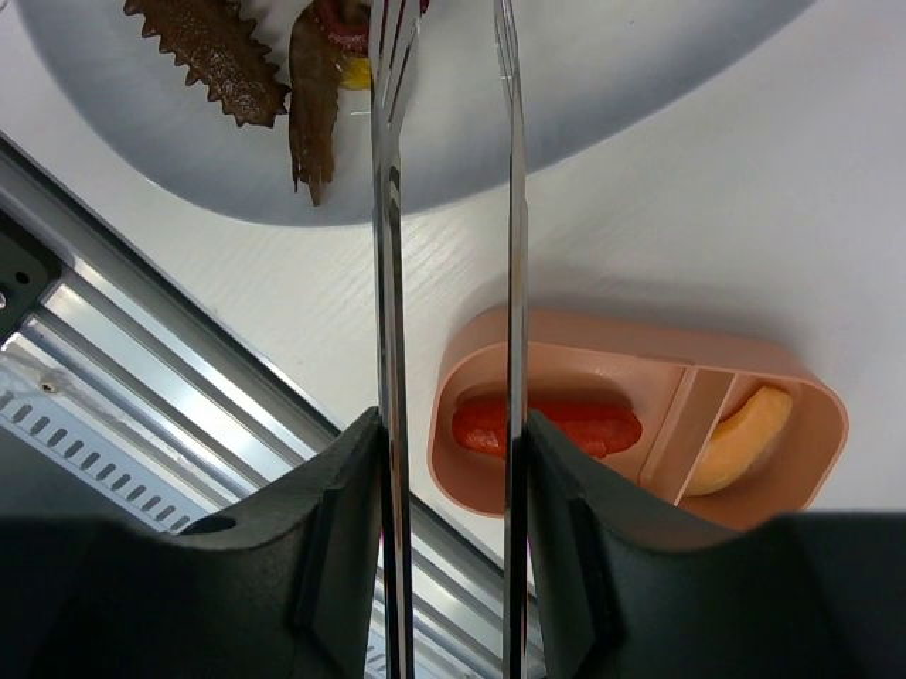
> Sweeping sideways from the photo's centre, which direction gets you to the edge without ever passing the red sausage at [602, 430], right or left?
left
> Is the white plate at [605, 62] most distant from the right or left edge of the photo?
left
> Judging by the camera image, is 'the gripper is not to the right of the red sausage at [602, 430]' false or true?
true
> Scanning sideways across the image, starting from which edge, right or left, would the white plate at [605, 62] turn up later?
left
